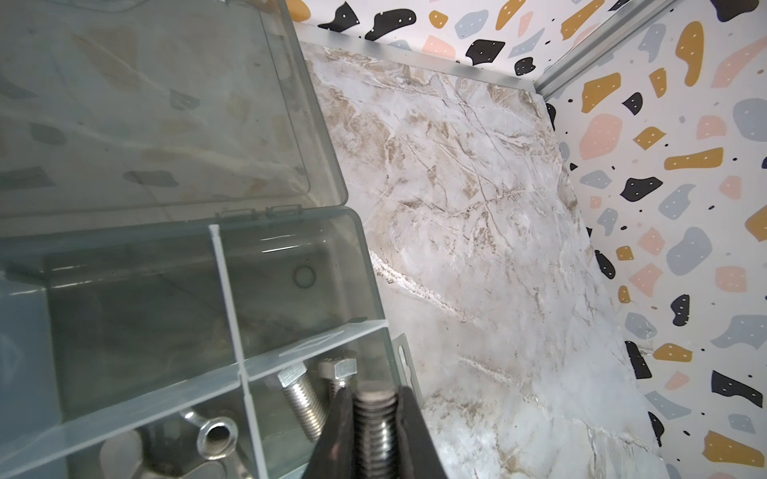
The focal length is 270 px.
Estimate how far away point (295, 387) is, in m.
0.148
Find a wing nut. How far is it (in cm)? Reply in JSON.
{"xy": [213, 436], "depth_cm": 13.3}
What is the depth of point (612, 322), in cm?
36.7
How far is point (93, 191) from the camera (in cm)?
14.2
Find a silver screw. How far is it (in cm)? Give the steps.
Pixel: (375, 436)
Edges: (354, 430), (396, 429)
Apparent span = √((396 − 354)² + (430 − 429)²) = 42 px
Physical span ≈ 1.2 cm
Depth = focal length × physical span / apparent span = 270 × 1.2 / 42 = 7.7 cm
